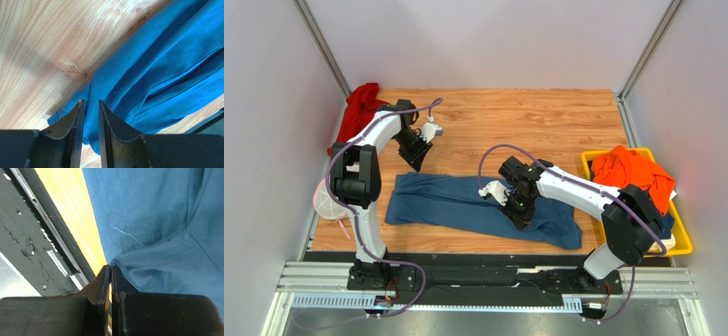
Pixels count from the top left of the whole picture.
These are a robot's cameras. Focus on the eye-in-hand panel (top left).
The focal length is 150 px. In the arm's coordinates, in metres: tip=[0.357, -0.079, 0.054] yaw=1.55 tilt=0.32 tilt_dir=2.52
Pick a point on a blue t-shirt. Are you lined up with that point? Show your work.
Blue t-shirt: pixel (165, 52)
Spot straight below the gripper: (86, 86)
Offset right in the picture ≈ 0.093 m
Offset up in the picture ≈ 0.033 m
Picture right, in the arm's axes = (cos(yaw), sin(yaw)) = (cos(1.55), sin(1.55)) = (0.021, 1.000)
Picture up, in the arm's axes = (-sin(yaw), cos(yaw)) = (-1.000, 0.021)
Move = offset right × picture right + offset up × picture up = 0.093 × (0.021, 1.000) + 0.033 × (-1.000, 0.021) = (-0.031, 0.094) m
New position = tip + move = (0.357, -0.079) + (-0.031, 0.094) = (0.326, 0.015) m
Distance to move = √((-0.031)² + 0.094²) = 0.099 m
Lined up (within 0.02 m)? 0.099 ≥ 0.02, so no
